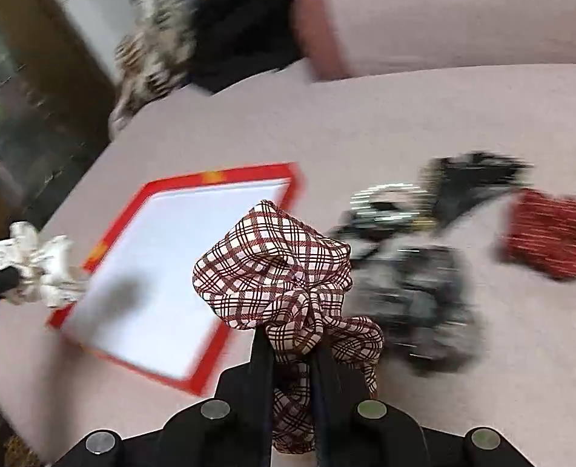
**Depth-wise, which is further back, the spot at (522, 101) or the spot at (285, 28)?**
the spot at (285, 28)

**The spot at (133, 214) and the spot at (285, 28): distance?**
18.3 in

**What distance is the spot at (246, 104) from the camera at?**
25.8 in

